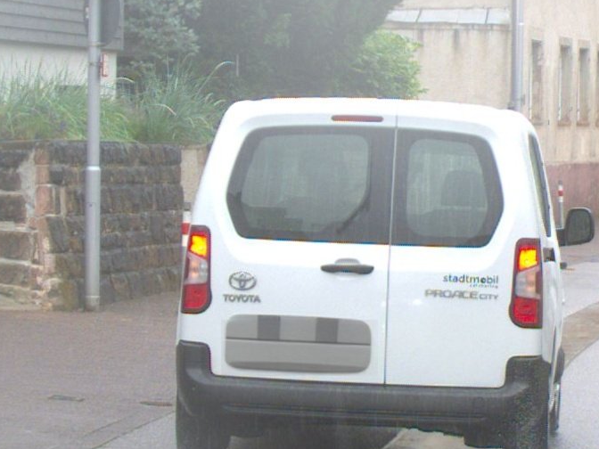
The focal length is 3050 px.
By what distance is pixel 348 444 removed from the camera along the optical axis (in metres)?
13.8

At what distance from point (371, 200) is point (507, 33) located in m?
42.2

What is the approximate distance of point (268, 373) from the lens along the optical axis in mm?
13850

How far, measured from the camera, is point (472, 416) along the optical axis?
1373 cm

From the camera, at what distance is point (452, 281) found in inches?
540

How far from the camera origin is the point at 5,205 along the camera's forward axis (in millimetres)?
26290

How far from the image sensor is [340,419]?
13.7 metres

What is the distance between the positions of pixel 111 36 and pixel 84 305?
6410 millimetres

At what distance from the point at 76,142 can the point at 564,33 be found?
33141 millimetres

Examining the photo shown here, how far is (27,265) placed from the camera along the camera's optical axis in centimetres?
2614

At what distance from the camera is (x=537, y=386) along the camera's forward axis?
13.8 m

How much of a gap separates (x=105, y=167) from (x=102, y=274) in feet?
3.43

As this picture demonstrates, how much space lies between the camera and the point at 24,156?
86.4 feet

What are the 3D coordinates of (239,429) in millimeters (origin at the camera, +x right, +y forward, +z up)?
(-274, 13836, -924)

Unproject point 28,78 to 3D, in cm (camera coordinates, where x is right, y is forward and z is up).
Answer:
(-246, 2770, 131)

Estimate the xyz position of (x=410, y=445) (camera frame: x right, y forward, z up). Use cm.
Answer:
(50, 1375, -99)

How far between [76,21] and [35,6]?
142 cm
